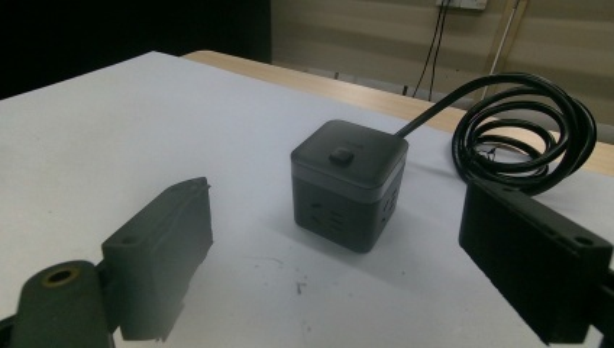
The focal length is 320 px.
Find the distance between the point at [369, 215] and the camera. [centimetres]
18.0cm.
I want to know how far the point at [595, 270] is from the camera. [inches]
2.4in.
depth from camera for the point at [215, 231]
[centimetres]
21.9cm.
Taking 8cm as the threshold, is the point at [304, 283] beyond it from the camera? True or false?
True.
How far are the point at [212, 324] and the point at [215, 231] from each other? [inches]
2.6in.
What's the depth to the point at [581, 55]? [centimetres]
103.4cm.
